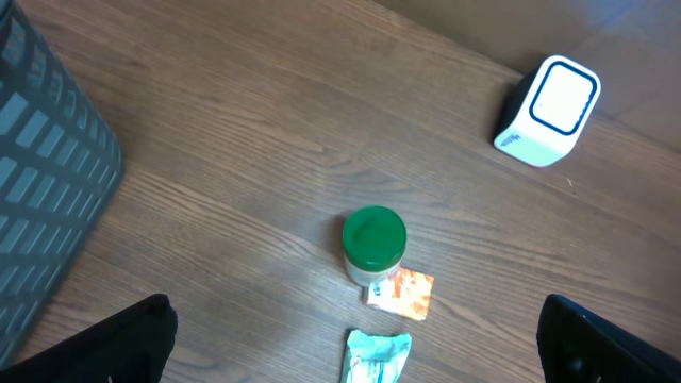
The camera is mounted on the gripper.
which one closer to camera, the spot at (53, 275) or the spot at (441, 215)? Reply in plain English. The spot at (53, 275) is closest.
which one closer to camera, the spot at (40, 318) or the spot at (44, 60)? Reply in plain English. The spot at (44, 60) is closest.
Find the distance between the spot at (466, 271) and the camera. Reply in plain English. It's about 45.4 cm away.
